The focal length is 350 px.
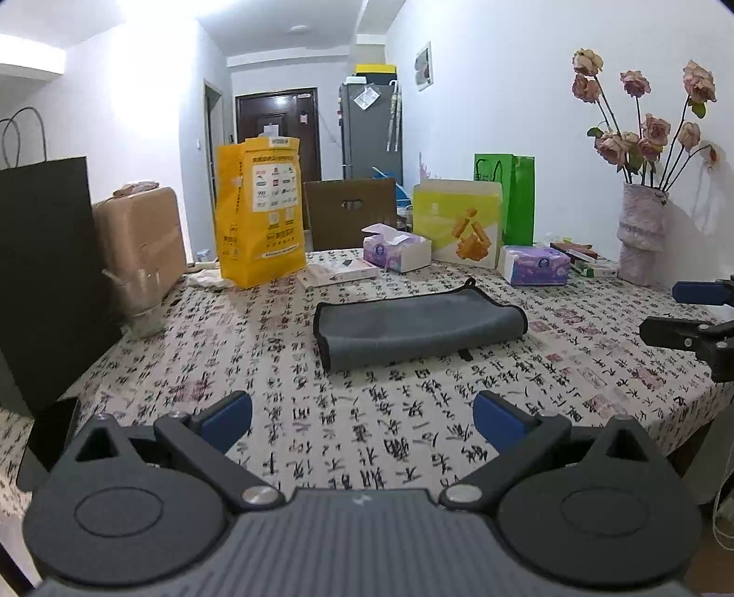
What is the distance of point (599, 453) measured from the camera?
6.3cm

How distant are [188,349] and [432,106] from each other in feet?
7.999

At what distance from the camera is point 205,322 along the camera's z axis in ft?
1.840

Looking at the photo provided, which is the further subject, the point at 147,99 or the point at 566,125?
the point at 147,99

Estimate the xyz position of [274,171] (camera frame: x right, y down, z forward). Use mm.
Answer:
(-183, -253, 648)

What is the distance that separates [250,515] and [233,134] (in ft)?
17.274

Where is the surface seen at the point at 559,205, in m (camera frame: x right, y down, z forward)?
(0.708, -0.345, 1.116)

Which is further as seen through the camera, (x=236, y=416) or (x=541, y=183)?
(x=541, y=183)

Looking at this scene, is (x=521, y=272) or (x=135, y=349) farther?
(x=521, y=272)

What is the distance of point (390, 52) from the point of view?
10.193 feet

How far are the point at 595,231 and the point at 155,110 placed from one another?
3197mm

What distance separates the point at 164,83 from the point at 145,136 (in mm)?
499

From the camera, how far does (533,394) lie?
1.161 ft

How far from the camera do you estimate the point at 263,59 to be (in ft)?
12.628

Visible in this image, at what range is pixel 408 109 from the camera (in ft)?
9.343

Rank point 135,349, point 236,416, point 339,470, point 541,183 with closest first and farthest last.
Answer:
point 236,416
point 339,470
point 135,349
point 541,183

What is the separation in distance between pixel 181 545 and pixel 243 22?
4280 mm

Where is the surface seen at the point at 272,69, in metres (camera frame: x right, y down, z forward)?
(-1.349, -3.310, 4.110)

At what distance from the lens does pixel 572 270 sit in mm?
767

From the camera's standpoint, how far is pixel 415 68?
92.05 inches

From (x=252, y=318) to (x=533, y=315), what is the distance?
0.478 meters

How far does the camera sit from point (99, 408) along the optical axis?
0.325 metres

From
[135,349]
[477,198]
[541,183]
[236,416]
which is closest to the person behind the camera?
[236,416]
